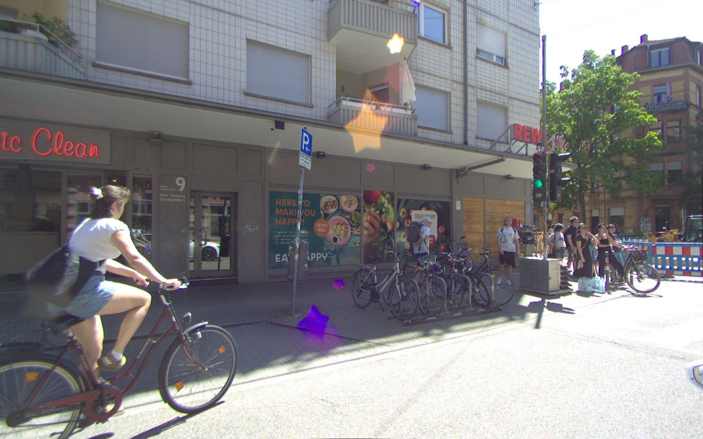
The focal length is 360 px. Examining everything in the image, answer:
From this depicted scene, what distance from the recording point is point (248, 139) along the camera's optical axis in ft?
29.0

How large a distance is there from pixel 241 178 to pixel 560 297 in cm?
780

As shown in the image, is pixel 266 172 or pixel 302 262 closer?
pixel 302 262

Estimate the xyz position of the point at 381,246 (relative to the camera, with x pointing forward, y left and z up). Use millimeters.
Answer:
(11036, -830, -708)

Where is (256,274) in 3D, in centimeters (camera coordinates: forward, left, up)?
(911, 248, -128)

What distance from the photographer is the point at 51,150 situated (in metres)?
7.04

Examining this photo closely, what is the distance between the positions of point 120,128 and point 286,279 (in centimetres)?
498

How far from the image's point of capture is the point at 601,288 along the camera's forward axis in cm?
888

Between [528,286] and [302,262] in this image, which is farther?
[528,286]

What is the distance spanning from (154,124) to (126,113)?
2.32 feet

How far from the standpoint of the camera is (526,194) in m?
14.8

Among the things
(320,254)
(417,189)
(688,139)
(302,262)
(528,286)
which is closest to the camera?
(302,262)

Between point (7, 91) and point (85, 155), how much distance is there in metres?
1.61

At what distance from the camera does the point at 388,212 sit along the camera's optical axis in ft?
36.9

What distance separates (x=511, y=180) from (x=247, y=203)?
1039cm

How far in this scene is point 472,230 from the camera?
43.2ft

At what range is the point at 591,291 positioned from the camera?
8.62m

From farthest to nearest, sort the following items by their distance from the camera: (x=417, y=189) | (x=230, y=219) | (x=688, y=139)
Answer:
(x=688, y=139) > (x=417, y=189) > (x=230, y=219)

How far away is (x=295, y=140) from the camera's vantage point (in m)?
9.08

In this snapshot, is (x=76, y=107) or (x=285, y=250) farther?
(x=285, y=250)

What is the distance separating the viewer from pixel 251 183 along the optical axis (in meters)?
9.08

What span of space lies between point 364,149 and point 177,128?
184 inches

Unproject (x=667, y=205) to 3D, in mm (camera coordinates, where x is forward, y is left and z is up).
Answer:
(33078, -28728, 1506)
